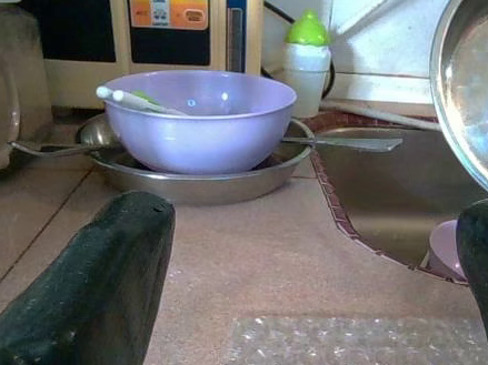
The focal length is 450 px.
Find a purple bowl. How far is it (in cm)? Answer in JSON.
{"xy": [199, 120], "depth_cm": 28.0}
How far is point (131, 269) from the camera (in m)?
0.07
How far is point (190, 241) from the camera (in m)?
0.27
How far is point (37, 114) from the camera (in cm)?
34.8
